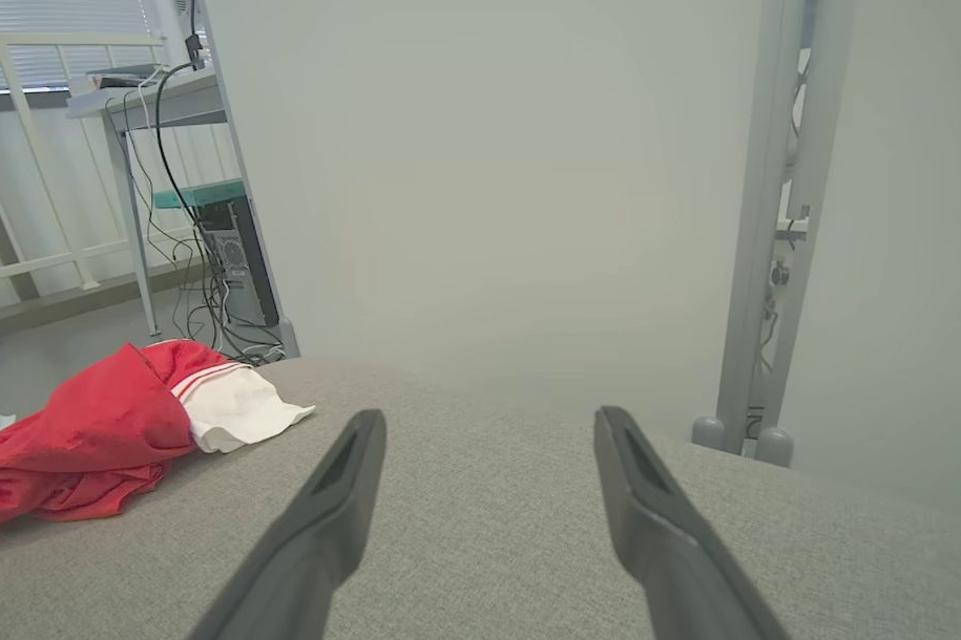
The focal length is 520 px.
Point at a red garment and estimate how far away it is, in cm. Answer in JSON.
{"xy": [79, 455], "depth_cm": 34.2}
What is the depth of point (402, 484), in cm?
35.8
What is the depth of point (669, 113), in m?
0.543
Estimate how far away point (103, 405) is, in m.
0.360
